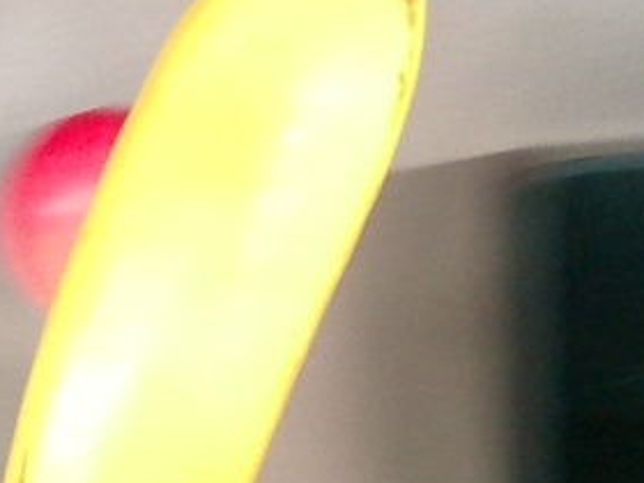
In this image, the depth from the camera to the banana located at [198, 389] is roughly 0.115 m.
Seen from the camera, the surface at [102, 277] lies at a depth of 0.113 m.
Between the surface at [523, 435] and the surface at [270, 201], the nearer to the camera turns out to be the surface at [270, 201].
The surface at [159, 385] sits 0.114 m from the camera.
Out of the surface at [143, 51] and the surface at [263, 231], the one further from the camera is the surface at [143, 51].
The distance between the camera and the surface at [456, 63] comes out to 0.344 m.
